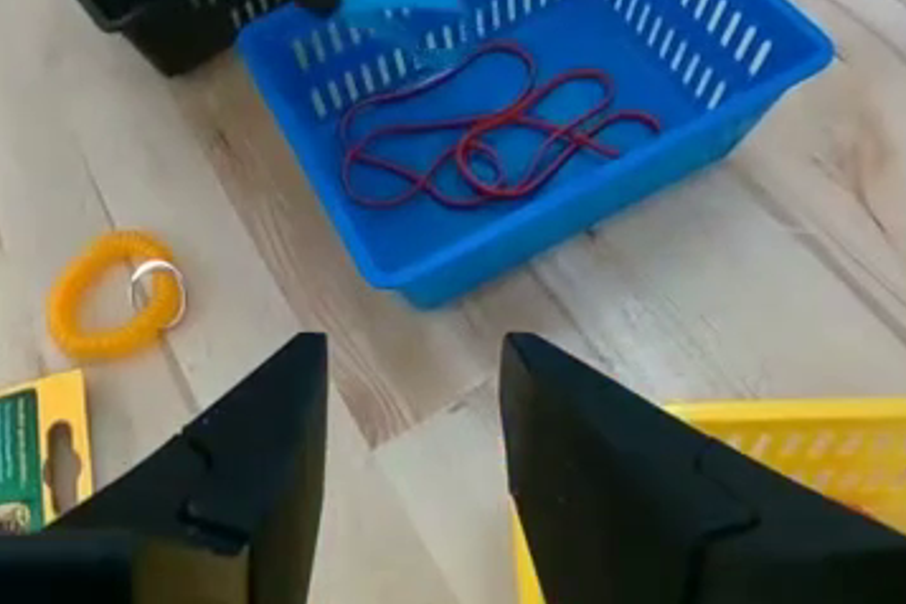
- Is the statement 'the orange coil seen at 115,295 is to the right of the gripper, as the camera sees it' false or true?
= false
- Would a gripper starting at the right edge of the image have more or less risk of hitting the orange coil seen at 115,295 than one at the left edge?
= less
